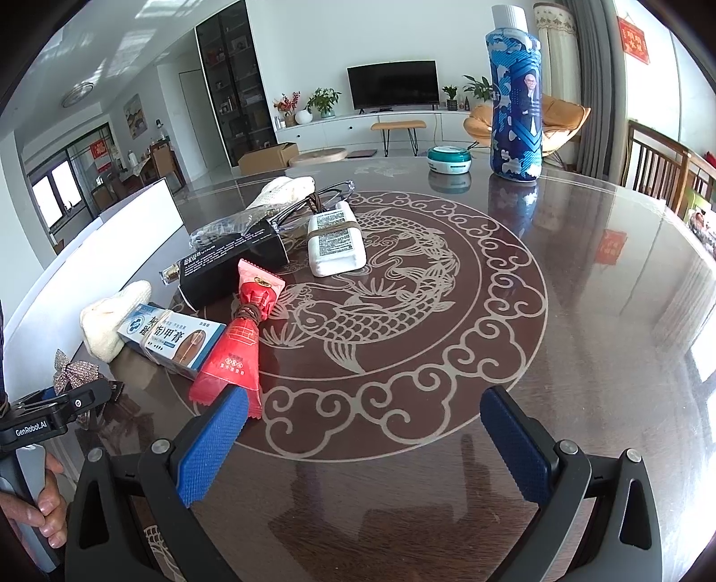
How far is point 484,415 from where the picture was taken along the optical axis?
0.337 ft

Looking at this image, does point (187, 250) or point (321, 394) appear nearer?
point (321, 394)

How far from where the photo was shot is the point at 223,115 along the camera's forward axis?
8.007 ft

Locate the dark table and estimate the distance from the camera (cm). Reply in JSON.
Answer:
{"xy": [582, 314], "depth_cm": 16.1}

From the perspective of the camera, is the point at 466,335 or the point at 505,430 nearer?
the point at 505,430

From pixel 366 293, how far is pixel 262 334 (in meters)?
0.085

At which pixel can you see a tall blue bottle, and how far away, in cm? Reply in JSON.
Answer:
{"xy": [515, 108], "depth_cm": 26.3}

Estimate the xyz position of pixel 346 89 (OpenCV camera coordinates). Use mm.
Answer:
(-178, -2272, 2222)

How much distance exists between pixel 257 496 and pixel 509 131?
1.565 ft

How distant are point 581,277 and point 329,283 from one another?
0.743 feet

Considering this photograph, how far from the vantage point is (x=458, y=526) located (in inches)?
3.54

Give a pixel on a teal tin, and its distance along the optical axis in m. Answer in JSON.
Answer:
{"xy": [449, 159], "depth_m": 0.368}

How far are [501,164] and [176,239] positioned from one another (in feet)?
1.750

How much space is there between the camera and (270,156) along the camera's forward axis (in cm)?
237.6

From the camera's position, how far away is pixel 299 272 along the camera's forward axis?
9.54 inches

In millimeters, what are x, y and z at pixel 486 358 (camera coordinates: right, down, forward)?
(75, 32, 153)

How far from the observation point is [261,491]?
11.3 cm

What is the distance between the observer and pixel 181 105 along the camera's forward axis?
2.728 meters

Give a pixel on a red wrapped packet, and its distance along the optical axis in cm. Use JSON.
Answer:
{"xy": [242, 345], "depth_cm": 15.4}

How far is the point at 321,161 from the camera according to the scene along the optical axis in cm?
230.6

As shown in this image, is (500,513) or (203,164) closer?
(500,513)
